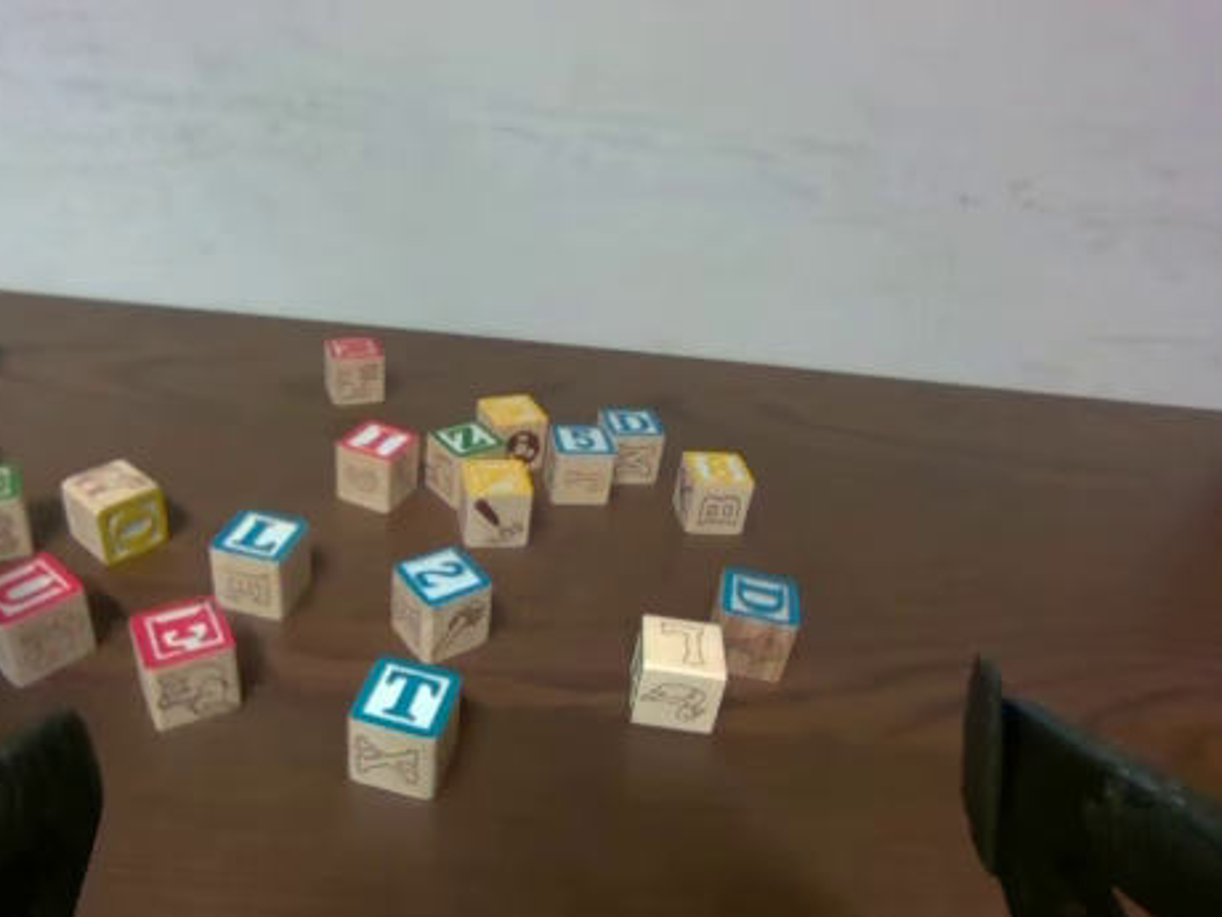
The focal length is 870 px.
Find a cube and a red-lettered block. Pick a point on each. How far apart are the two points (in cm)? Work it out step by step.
Cube: pixel (402, 729), depth ~ 27.1 cm
Red-lettered block: pixel (30, 610), depth ~ 29.9 cm
Difference in the image plane ~ 13.8 cm
Depth difference = 29.9 - 27.1 = 2.8 cm
Straight-line distance = sqrt(difference in the image plane**2 + depth difference**2) = sqrt(13.8**2 + 2.8**2) = 14.1 cm
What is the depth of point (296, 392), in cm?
52.1
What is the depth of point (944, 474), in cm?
51.9
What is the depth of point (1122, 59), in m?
0.530
